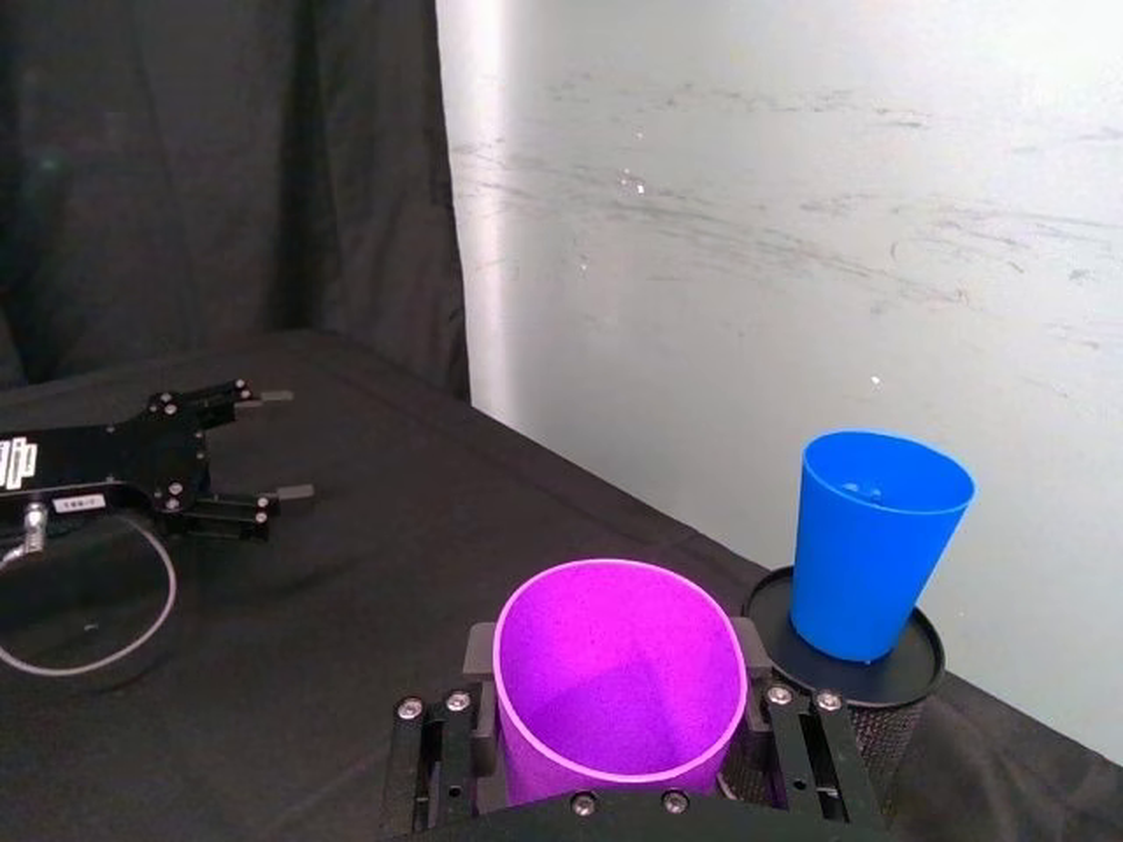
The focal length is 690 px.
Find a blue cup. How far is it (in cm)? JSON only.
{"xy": [860, 527], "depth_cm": 25.1}
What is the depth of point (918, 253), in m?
0.623
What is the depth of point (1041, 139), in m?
0.534
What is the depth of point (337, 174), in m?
0.865
